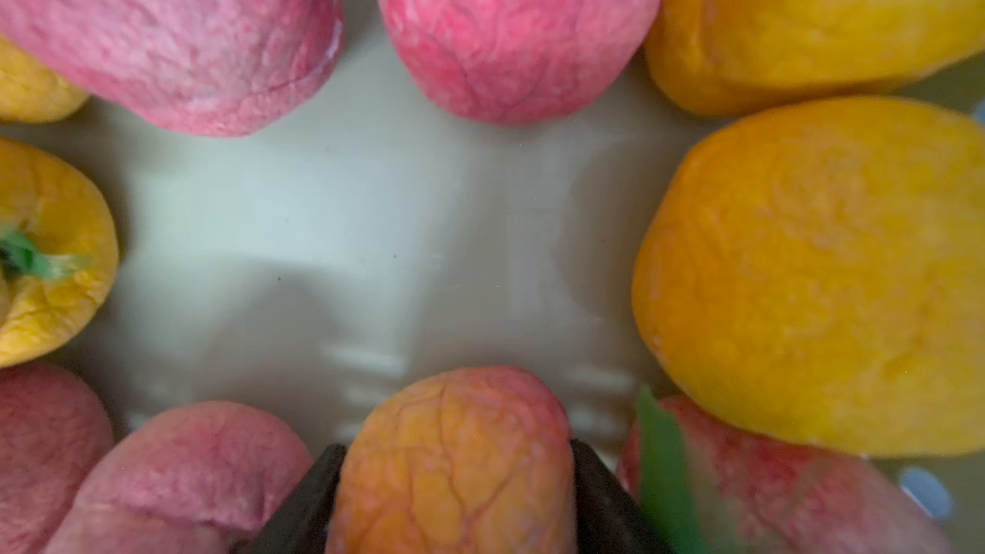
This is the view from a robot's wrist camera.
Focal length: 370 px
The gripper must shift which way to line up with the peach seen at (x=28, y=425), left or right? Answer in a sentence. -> The peach seen at (x=28, y=425) lies to the gripper's left.
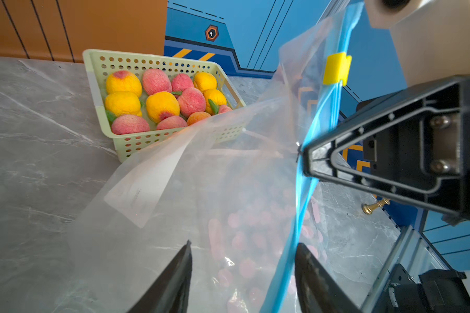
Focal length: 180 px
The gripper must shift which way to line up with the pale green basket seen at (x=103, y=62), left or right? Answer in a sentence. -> The pale green basket seen at (x=103, y=62) lies to the gripper's left.
